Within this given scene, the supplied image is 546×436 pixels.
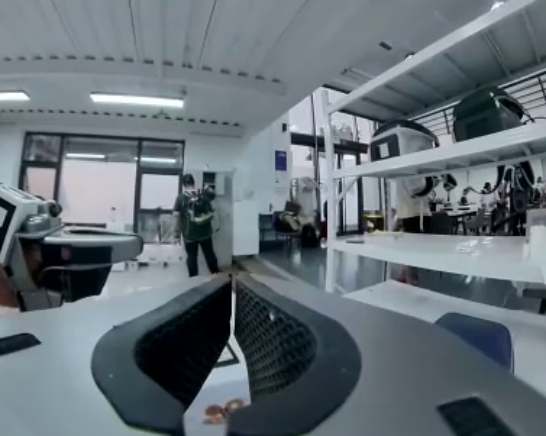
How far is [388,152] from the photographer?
3.832ft

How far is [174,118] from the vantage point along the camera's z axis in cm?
372.9

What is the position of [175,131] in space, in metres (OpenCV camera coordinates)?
(-2.004, -1.773, 3.981)

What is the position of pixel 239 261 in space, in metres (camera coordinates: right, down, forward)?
(-0.607, 0.826, 4.133)

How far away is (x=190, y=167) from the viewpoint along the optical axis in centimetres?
418.1

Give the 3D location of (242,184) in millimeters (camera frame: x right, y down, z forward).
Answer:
(-623, -684, 4487)

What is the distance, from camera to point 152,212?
410.0 cm

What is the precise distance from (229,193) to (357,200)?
408.6 cm

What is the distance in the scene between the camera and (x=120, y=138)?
3654mm

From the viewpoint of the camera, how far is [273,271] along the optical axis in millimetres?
3569

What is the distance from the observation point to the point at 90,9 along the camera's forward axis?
36.71 inches

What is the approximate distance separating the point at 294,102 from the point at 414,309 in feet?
8.988

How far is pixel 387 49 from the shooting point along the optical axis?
4.288 metres

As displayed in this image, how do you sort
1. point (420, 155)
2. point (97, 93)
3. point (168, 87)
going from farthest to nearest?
point (168, 87), point (97, 93), point (420, 155)

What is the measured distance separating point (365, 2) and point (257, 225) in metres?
3.743

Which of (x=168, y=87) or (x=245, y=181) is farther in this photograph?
(x=245, y=181)

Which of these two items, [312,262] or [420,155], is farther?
[312,262]

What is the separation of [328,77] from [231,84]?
1199 millimetres

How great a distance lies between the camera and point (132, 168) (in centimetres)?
383.8

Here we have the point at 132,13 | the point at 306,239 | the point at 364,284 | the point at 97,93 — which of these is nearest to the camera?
the point at 132,13

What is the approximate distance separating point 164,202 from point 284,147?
3.022m

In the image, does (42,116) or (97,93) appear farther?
(42,116)

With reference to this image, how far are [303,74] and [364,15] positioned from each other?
108.8 centimetres
